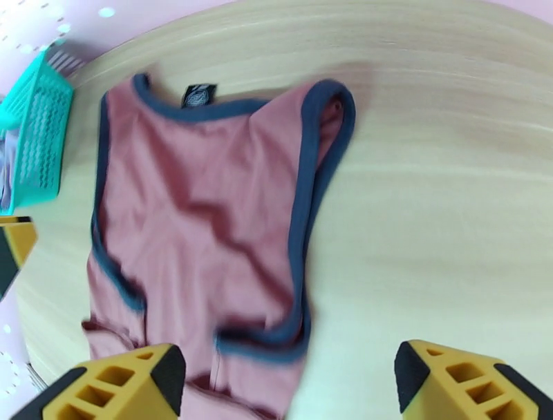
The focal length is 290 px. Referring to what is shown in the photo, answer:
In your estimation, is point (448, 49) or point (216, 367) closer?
point (448, 49)

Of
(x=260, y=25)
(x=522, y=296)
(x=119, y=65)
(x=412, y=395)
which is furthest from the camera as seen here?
(x=119, y=65)

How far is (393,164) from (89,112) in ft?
1.324

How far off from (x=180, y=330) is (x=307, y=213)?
0.175 m

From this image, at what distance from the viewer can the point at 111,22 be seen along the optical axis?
267mm

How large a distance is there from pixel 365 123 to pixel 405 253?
0.345 feet

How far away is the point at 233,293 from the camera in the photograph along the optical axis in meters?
0.246

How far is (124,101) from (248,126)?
16.3cm

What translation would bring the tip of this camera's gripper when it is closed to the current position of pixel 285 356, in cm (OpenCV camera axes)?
(-0.2, 5.9, 12.0)

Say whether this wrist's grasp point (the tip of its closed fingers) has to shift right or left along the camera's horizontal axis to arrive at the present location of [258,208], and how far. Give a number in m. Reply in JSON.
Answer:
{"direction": "left", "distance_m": 0.024}

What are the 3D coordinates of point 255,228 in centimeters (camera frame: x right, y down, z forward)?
(-2.4, 0.9, 24.0)

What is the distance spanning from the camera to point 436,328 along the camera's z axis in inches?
7.60

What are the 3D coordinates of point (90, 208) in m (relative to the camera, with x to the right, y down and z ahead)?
(-0.255, -0.011, 0.314)

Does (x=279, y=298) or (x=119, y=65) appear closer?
(x=279, y=298)

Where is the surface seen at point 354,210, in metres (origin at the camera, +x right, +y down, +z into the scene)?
(0.052, -0.006, 0.216)

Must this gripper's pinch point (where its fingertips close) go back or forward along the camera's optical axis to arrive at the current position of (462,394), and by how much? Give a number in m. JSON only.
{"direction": "back", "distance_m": 0.038}

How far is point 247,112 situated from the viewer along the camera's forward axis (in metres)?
0.240

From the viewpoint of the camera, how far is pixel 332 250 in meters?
0.221

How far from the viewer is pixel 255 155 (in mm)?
242

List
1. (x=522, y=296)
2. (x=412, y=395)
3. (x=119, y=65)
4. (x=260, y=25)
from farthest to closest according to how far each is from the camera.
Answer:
(x=119, y=65)
(x=260, y=25)
(x=522, y=296)
(x=412, y=395)

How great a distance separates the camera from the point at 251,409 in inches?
9.37

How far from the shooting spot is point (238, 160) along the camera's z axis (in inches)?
9.70

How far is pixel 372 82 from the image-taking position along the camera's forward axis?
0.695 ft

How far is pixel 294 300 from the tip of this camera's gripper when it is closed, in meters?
0.132

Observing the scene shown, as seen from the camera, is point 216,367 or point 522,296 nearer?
point 522,296

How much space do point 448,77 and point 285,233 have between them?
0.193 meters

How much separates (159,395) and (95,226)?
297mm
